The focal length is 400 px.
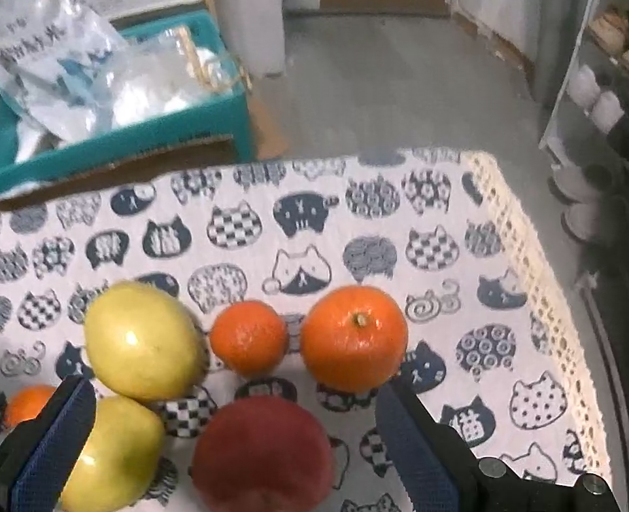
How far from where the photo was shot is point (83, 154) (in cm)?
39.8

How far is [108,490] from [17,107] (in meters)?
0.503

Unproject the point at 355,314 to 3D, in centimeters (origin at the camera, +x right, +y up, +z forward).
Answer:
(2.3, -3.1, 21.9)

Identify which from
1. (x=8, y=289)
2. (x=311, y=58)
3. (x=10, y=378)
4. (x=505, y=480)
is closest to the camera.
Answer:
(x=505, y=480)

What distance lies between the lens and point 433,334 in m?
0.261

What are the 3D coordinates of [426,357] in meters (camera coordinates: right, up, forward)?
(0.075, -0.065, 0.253)

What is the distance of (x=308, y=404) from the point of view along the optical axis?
24.2cm

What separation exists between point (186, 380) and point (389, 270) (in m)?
0.161

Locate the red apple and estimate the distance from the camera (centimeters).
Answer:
(262, 459), 16.5 centimeters

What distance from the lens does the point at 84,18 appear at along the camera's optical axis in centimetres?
45.2

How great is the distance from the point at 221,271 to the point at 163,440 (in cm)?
12.9

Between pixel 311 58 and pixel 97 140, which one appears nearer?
pixel 97 140

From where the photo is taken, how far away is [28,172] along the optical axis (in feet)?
1.252

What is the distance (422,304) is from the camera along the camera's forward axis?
0.275 meters

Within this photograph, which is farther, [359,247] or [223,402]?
[359,247]

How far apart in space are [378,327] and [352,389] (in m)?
0.040

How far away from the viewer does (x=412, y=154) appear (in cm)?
32.7

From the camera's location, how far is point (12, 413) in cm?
18.1
